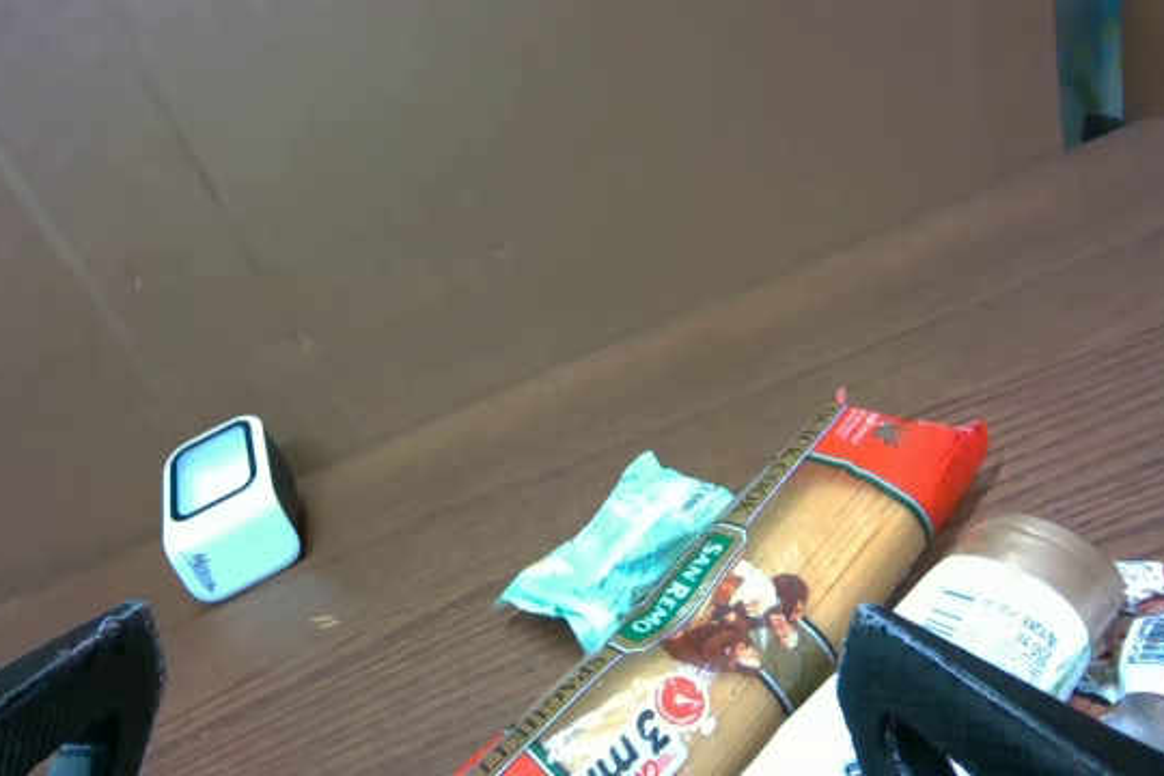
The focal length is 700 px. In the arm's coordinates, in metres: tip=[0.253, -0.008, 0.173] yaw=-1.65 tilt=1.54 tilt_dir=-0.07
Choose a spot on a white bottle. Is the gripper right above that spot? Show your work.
White bottle: at (1012, 583)
Spot straight below the gripper: below the image
Gap right in the image ≈ 0.121 m
Gap up in the image ≈ 0.108 m
Image right, in the arm's axes = (cos(yaw), sin(yaw)) = (cos(-1.65), sin(-1.65)) = (-0.079, -0.997)
Image up, in the arm's axes = (-sin(yaw), cos(yaw)) = (0.997, -0.079)
Move = gap right · image right + gap up · image up = 0.121 · (-0.079, -0.997) + 0.108 · (0.997, -0.079) = (0.098, -0.129) m
New position = tip + move = (0.253, -0.008) + (0.098, -0.129) = (0.351, -0.137) m
Length of the move = √(0.098² + (-0.129)²) = 0.162 m
Lined up (within 0.02 m)? 0.162 ≥ 0.02, so no
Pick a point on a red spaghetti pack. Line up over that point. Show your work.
Red spaghetti pack: at (787, 593)
Spot straight below the gripper: below the image
Gap right in the image ≈ 0.055 m
Gap up in the image ≈ 0.140 m
Image right, in the arm's axes = (cos(yaw), sin(yaw)) = (cos(-1.65), sin(-1.65)) = (-0.079, -0.997)
Image up, in the arm's axes = (-sin(yaw), cos(yaw)) = (0.997, -0.079)
Move = gap right · image right + gap up · image up = 0.055 · (-0.079, -0.997) + 0.140 · (0.997, -0.079) = (0.135, -0.066) m
New position = tip + move = (0.253, -0.008) + (0.135, -0.066) = (0.388, -0.074) m
Length of the move = √(0.135² + (-0.066)²) = 0.150 m
Already lined up (within 0.02 m)? 0.150 ≥ 0.02, so no
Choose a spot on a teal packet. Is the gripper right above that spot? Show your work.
Teal packet: at (630, 546)
Spot straight below the gripper: below the image
Gap right in the image ≈ -0.003 m
Gap up in the image ≈ 0.215 m
Image right, in the arm's axes = (cos(yaw), sin(yaw)) = (cos(-1.65), sin(-1.65)) = (-0.079, -0.997)
Image up, in the arm's axes = (-sin(yaw), cos(yaw)) = (0.997, -0.079)
Move = gap right · image right + gap up · image up = -0.003 · (-0.079, -0.997) + 0.215 · (0.997, -0.079) = (0.215, -0.014) m
New position = tip + move = (0.253, -0.008) + (0.215, -0.014) = (0.468, -0.022) m
Length of the move = √(0.215² + (-0.014)²) = 0.215 m
Lined up (within 0.02 m)? 0.215 ≥ 0.02, so no
